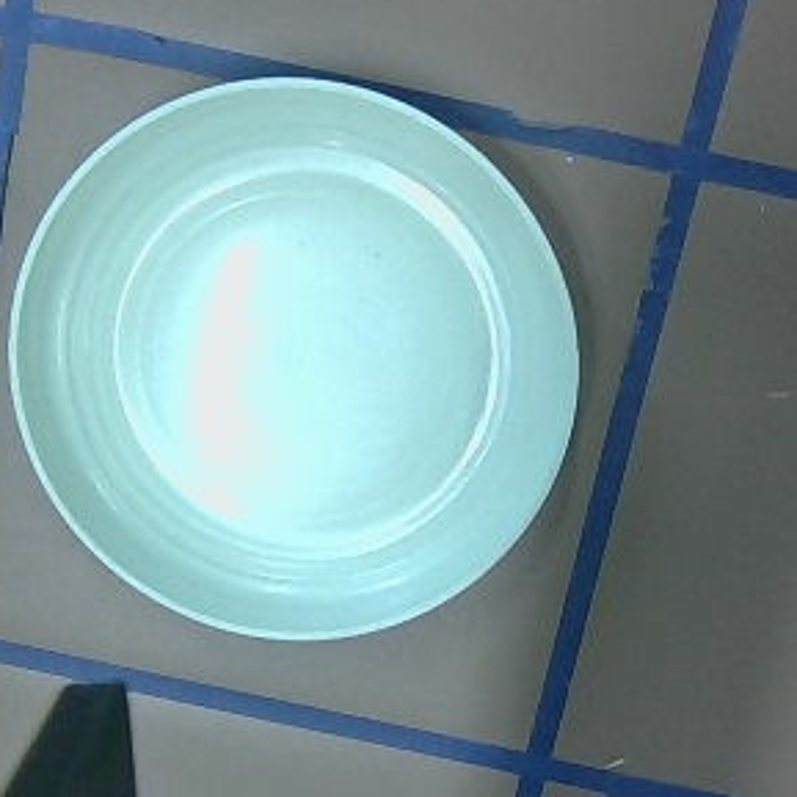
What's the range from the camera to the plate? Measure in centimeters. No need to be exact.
The distance between the lens and the plate is 46 centimetres.
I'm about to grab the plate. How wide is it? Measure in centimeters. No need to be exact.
To fit around the plate, the fingers should spread 20 centimetres.
